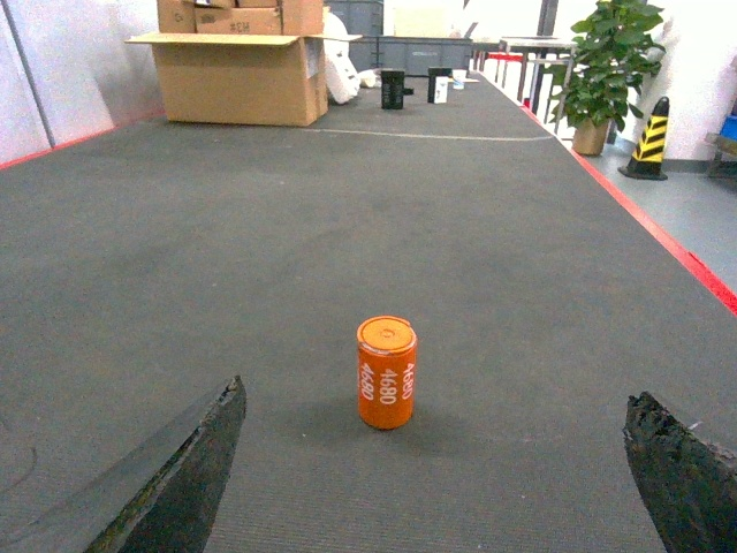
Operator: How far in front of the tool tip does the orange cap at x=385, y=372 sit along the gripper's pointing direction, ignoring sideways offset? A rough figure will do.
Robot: ~18 cm
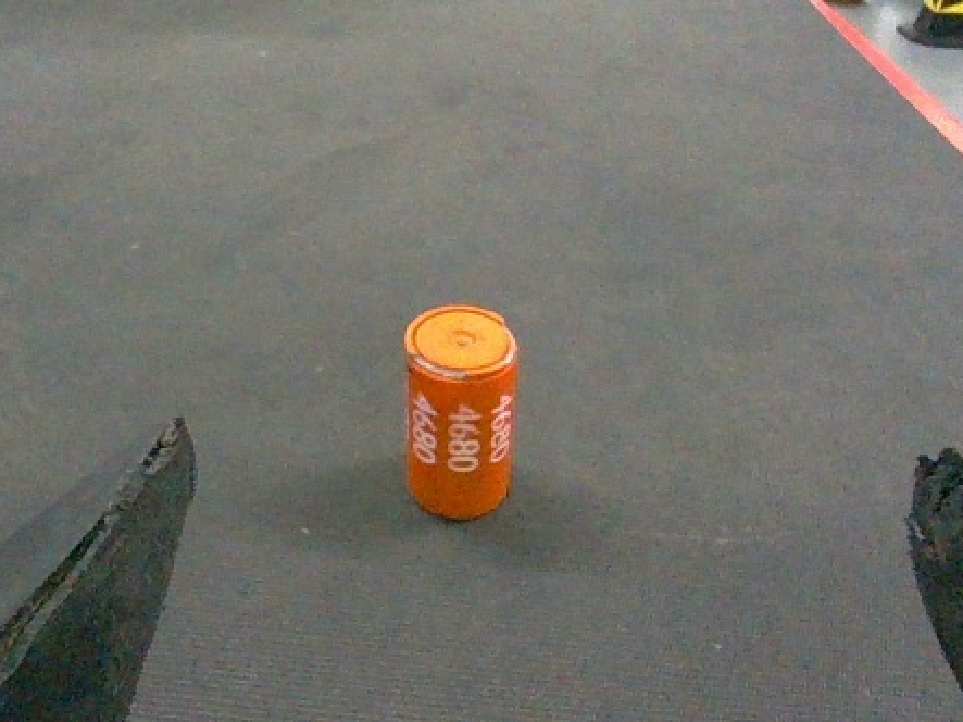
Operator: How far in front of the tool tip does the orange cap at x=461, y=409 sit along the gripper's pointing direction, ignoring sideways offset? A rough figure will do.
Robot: ~18 cm
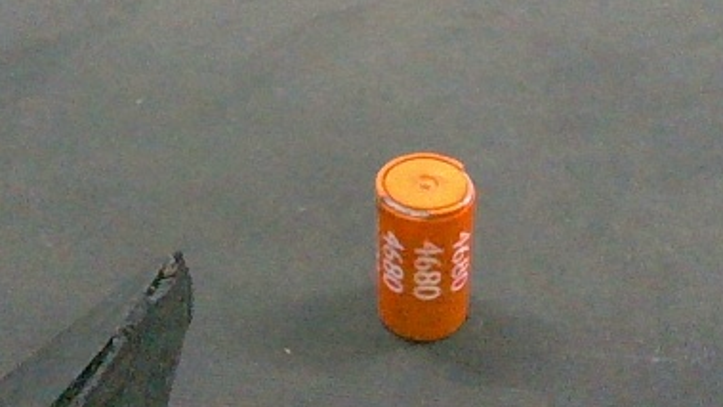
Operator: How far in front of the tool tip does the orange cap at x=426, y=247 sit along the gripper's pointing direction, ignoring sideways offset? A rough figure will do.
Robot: ~18 cm
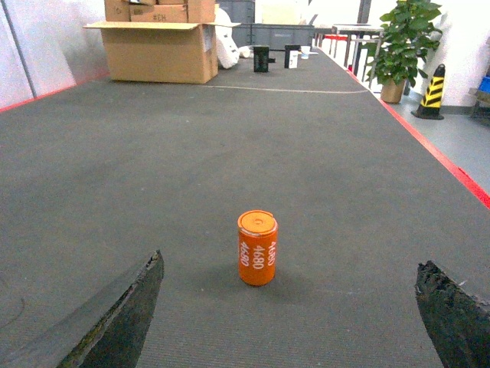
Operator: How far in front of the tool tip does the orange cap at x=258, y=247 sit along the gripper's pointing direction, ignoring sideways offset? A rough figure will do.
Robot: ~18 cm
